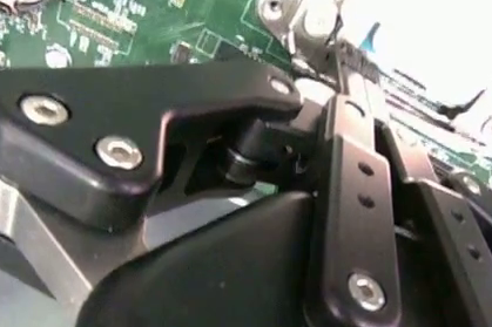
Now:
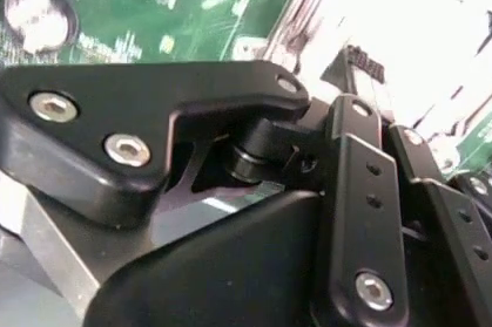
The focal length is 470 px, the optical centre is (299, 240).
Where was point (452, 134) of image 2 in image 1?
out of view
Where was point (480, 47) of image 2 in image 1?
out of view
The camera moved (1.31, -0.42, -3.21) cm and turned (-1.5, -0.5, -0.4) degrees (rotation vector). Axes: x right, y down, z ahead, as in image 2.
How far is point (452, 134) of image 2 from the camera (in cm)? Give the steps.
Match in image 1: out of view, so can't triangulate
Estimated depth ≈ 18.2 cm
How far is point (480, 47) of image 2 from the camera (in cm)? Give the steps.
Match in image 1: out of view, so can't triangulate
Estimated depth ≈ 15.6 cm
